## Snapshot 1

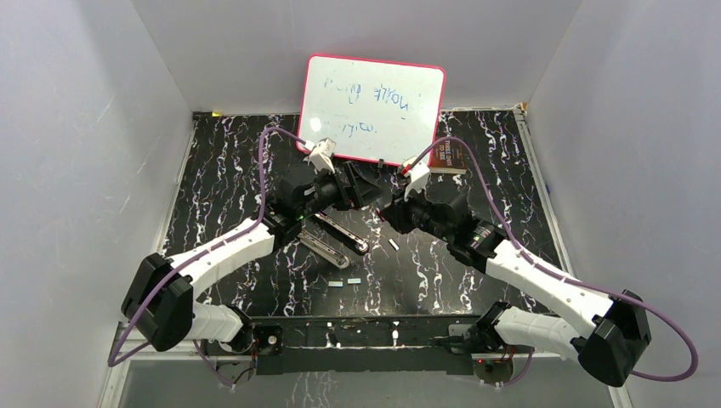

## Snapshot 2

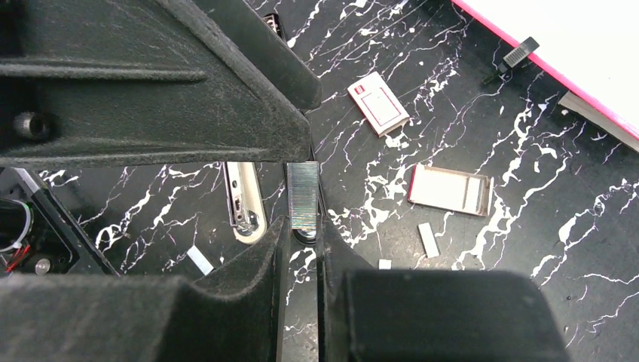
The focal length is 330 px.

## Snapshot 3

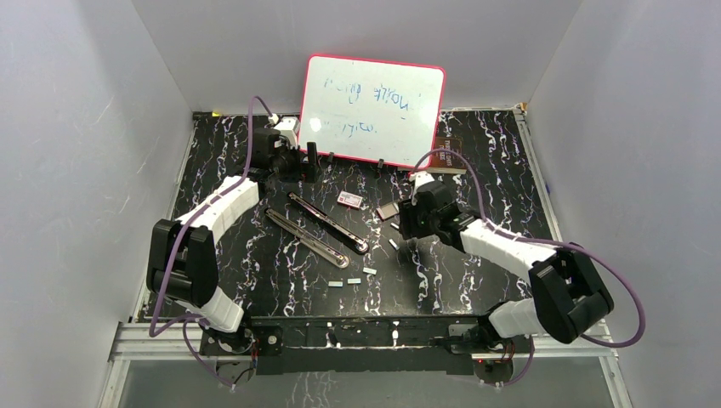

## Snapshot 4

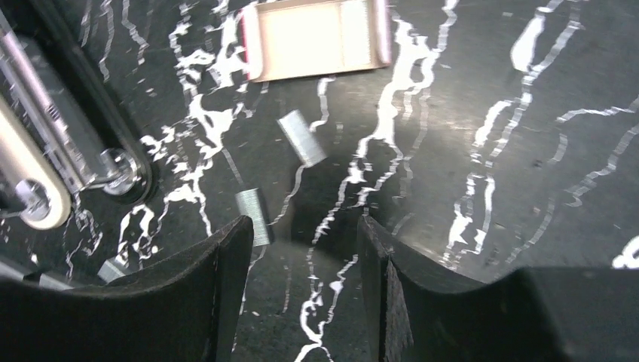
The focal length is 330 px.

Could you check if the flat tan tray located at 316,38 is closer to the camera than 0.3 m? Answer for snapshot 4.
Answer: yes
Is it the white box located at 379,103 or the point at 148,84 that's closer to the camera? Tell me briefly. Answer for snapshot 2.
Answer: The point at 148,84 is the nearer one.
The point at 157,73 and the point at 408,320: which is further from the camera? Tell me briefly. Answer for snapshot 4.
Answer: It would be the point at 157,73.
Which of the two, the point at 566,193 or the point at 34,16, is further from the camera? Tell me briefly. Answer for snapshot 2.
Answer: The point at 566,193 is the farther one.
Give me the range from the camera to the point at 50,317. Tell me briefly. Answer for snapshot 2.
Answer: Around 0.031 m.
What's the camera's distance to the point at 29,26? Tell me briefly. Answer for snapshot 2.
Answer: That's 0.079 m.
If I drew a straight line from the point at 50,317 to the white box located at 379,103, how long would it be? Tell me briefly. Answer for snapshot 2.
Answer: roughly 0.357 m
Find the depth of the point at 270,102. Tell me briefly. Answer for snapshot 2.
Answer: 0.091 m, roughly.
